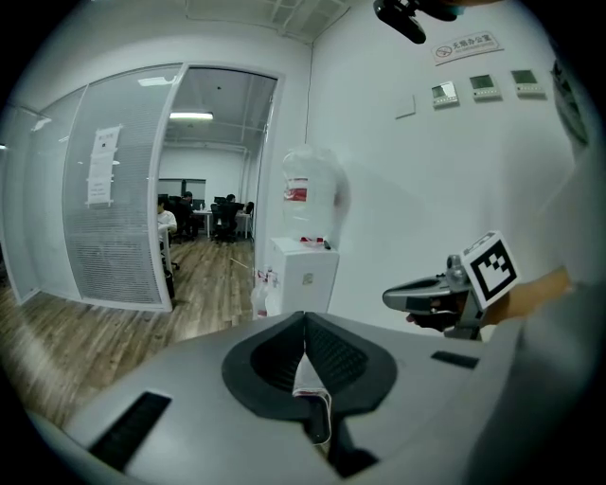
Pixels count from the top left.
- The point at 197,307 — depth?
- About 120.0cm
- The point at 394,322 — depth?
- About 42.5cm
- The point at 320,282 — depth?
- About 69.9cm
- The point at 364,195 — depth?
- About 56.4cm
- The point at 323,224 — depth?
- About 66.5cm
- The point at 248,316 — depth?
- About 124.6cm
